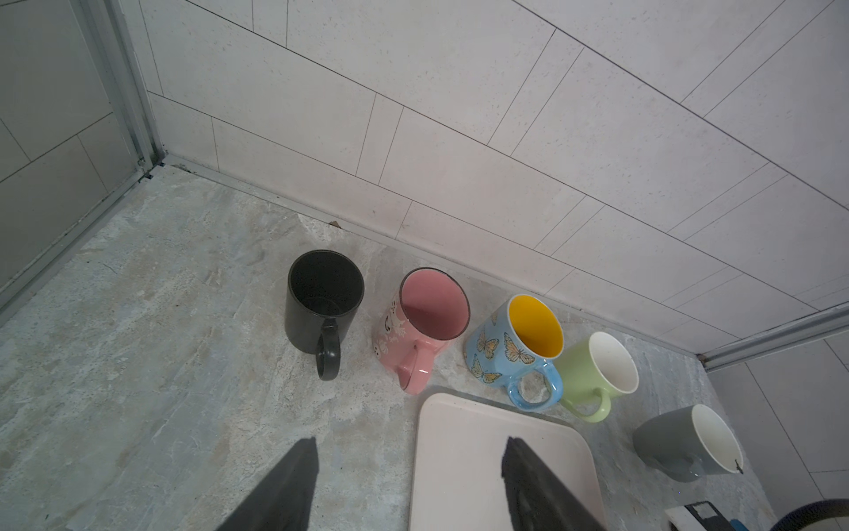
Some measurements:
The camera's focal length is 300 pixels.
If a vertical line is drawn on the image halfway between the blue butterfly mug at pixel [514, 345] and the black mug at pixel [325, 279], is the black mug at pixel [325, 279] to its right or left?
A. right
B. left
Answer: B. left
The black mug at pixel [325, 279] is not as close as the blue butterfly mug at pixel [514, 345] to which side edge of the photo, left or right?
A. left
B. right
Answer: B. right
